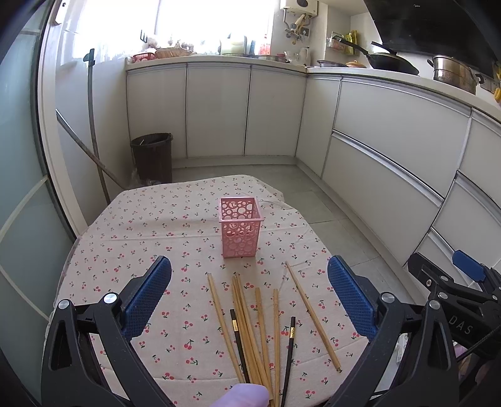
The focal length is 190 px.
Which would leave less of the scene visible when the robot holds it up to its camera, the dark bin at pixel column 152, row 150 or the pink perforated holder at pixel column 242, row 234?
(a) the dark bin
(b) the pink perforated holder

(a)

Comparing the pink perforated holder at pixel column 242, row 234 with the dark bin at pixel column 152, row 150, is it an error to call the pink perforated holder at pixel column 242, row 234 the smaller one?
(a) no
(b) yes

(a)

